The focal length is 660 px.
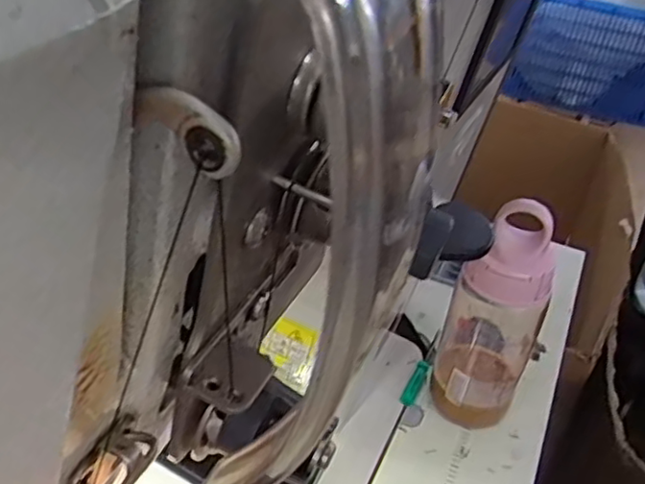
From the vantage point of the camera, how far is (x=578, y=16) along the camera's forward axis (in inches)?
91.09

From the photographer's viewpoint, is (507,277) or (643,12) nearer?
(507,277)

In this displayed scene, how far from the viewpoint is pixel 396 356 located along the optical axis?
60.7 cm

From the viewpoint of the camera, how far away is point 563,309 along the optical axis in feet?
2.211

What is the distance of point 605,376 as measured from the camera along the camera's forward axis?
30.49 inches

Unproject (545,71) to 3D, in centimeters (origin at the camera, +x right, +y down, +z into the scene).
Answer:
(81.4, -62.2, 241.9)

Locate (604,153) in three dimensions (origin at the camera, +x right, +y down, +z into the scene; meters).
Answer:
(0.585, -0.184, 1.376)

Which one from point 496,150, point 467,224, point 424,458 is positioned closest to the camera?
point 467,224

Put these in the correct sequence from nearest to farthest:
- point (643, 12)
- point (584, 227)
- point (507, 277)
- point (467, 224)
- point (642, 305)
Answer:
point (467, 224) < point (507, 277) < point (642, 305) < point (584, 227) < point (643, 12)

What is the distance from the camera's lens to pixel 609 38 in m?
2.373

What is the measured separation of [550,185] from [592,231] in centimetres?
21.1

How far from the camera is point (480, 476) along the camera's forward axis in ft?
1.667

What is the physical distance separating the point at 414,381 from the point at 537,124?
2.753 feet

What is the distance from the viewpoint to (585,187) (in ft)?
4.743

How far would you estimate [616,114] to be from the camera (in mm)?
2504

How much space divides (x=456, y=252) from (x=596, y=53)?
2.302 metres

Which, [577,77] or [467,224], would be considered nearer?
[467,224]

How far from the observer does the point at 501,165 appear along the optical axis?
1.350 metres

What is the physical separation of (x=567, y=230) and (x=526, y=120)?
40.3cm

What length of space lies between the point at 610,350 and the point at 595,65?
6.259 feet

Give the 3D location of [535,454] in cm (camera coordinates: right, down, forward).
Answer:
(16.8, 16.8, 52.4)

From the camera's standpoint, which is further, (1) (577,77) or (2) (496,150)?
(1) (577,77)

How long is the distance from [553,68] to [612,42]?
216 mm
